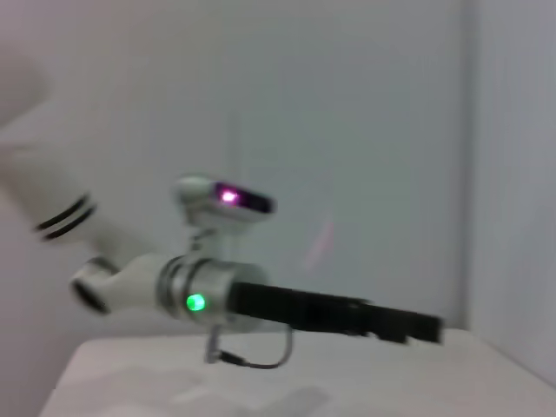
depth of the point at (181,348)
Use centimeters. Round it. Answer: 82
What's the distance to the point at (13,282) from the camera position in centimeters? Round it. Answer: 81
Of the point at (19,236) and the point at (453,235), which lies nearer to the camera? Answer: point at (19,236)
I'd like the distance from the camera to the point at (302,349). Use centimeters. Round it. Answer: 84
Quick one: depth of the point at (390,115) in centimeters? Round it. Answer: 88
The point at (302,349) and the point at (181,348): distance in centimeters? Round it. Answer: 19
